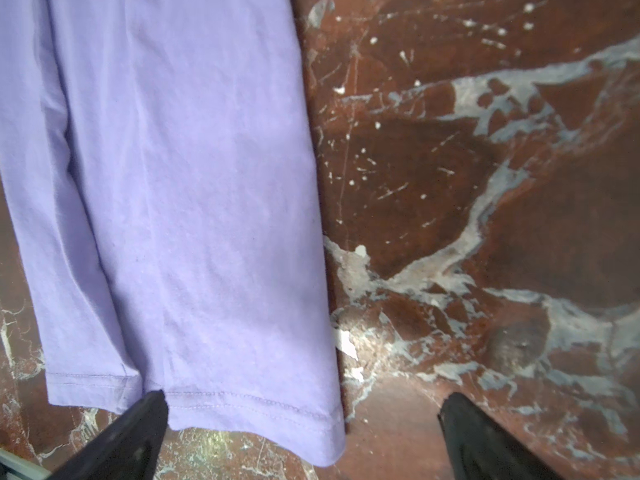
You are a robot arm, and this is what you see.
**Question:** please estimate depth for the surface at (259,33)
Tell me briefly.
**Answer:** The depth is 0.126m.

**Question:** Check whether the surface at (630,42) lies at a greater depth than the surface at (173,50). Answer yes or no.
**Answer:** no

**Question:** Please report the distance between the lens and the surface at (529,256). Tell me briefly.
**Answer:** Roughly 0.110m.

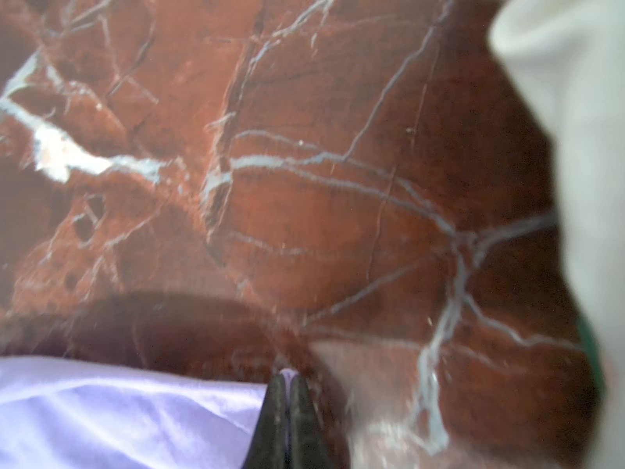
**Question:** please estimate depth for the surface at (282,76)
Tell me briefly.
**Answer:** The depth is 0.102m.

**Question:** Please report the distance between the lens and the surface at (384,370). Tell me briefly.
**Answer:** Roughly 0.112m.

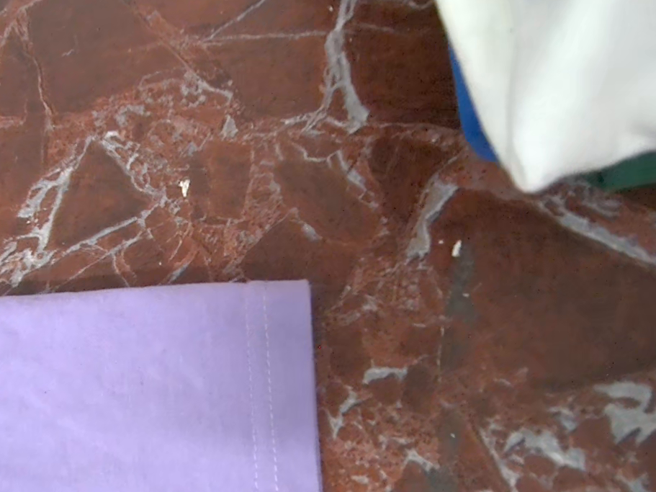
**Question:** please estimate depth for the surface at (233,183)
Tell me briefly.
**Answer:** The depth is 0.192m.

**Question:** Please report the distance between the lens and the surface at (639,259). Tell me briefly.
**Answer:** Roughly 0.197m.

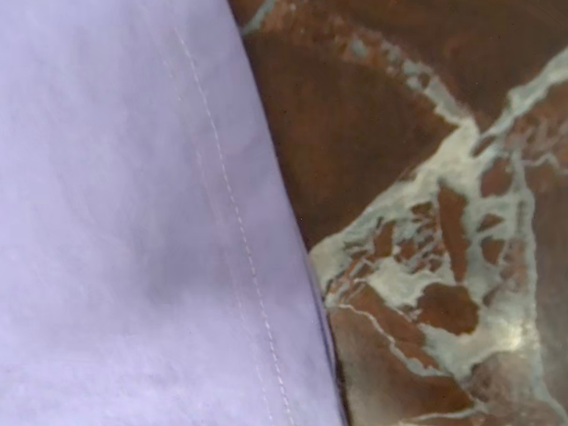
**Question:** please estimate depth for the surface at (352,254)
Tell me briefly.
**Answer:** The depth is 0.117m.

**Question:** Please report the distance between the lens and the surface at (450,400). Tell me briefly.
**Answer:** Roughly 0.119m.

